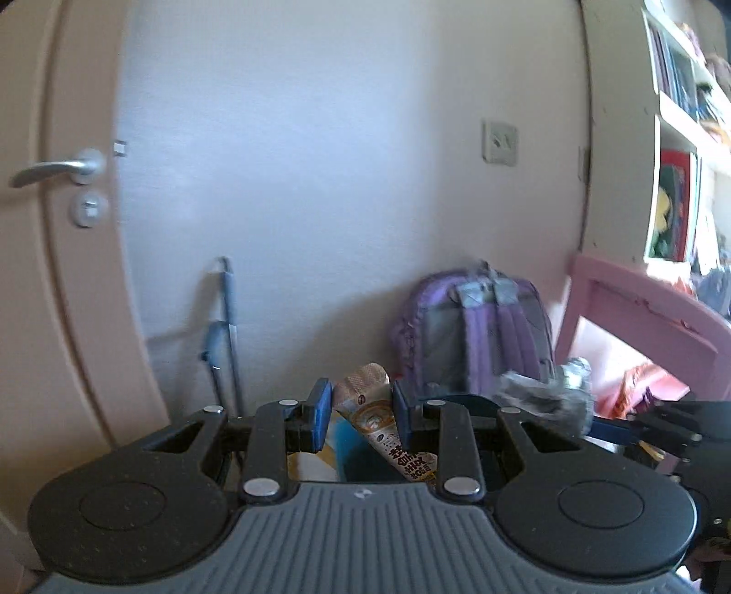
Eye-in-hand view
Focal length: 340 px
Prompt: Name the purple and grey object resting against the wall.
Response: a backpack

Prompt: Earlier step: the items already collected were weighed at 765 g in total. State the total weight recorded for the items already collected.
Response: 765 g

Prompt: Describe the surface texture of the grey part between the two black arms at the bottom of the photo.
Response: It has a ribbed surface with parallel ridges.

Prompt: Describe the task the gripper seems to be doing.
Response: The gripper seems to be holding a piece of packaging over a dark container, perhaps to drop it in.

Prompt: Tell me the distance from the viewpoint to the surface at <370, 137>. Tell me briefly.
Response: It's 53.6 cm away.

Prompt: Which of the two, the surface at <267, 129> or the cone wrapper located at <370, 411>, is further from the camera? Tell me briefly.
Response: I think the surface at <267, 129>.

